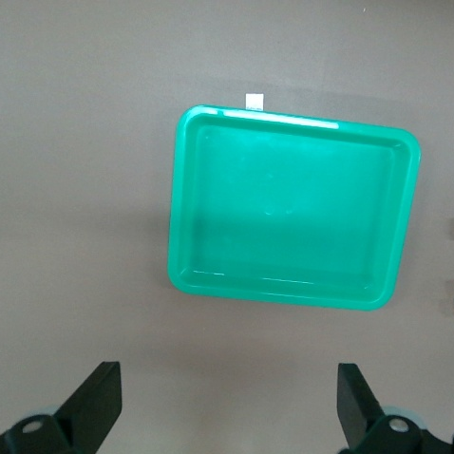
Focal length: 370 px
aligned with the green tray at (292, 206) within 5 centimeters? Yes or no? no
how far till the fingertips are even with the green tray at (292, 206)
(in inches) Approximately 15.1 inches.
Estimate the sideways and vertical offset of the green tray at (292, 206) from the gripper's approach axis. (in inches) Right: 2.6 inches, up: 2.6 inches.
